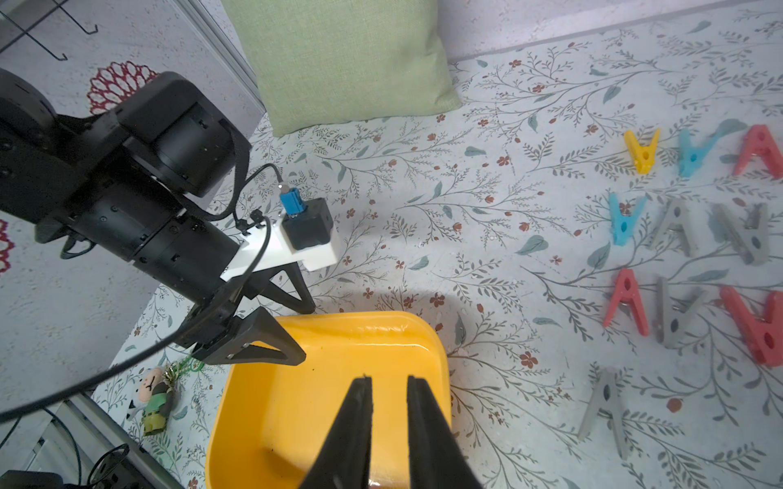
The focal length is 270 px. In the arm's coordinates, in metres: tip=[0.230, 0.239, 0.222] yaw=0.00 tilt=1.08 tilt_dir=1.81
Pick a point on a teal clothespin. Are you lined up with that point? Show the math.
Teal clothespin: at (624, 223)
Spot straight below the gripper: (481, 416)
Gap right in the picture ≈ 0.167 m
Gap up in the picture ≈ 0.155 m
Picture right, in the arm's axes = (cos(yaw), sin(yaw)) = (cos(0.00), sin(0.00)) = (1.000, 0.000)
Picture up, in the arm's axes = (-sin(yaw), cos(yaw)) = (0.000, 1.000)
Move = gap right × picture right + gap up × picture up = 0.167 × (1.000, 0.000) + 0.155 × (0.000, 1.000) = (0.167, 0.155) m
Target = tip + move = (0.230, 0.239) + (0.167, 0.155) = (0.397, 0.394) m
Length of the move = √(0.167² + 0.155²) = 0.228 m
Lined up (within 0.02 m)? 0.228 ≥ 0.02, so no
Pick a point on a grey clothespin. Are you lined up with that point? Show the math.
Grey clothespin: at (604, 399)
Spot straight below the gripper: (481, 416)
Gap right in the picture ≈ 0.101 m
Gap up in the picture ≈ 0.010 m
Picture right, in the arm's axes = (cos(yaw), sin(yaw)) = (cos(0.00), sin(0.00)) = (1.000, 0.000)
Picture up, in the arm's axes = (-sin(yaw), cos(yaw)) = (0.000, 1.000)
Move = gap right × picture right + gap up × picture up = 0.101 × (1.000, 0.000) + 0.010 × (0.000, 1.000) = (0.101, 0.010) m
Target = tip + move = (0.230, 0.239) + (0.101, 0.010) = (0.331, 0.249) m
Length of the move = √(0.101² + 0.010²) = 0.101 m
Lined up (within 0.02 m)? 0.101 ≥ 0.02, so no
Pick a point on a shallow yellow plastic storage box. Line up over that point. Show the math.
Shallow yellow plastic storage box: at (281, 403)
Spot straight below the gripper: (481, 416)
Gap right in the picture ≈ -0.231 m
Gap up in the picture ≈ 0.014 m
Picture right, in the arm's axes = (cos(yaw), sin(yaw)) = (cos(0.00), sin(0.00)) = (1.000, 0.000)
Picture up, in the arm's axes = (-sin(yaw), cos(yaw)) = (0.000, 1.000)
Move = gap right × picture right + gap up × picture up = -0.231 × (1.000, 0.000) + 0.014 × (0.000, 1.000) = (-0.231, 0.014) m
Target = tip + move = (0.230, 0.239) + (-0.231, 0.014) = (-0.001, 0.253) m
Length of the move = √((-0.231)² + 0.014²) = 0.231 m
Lined up already (within 0.02 m)? 0.231 ≥ 0.02, so no
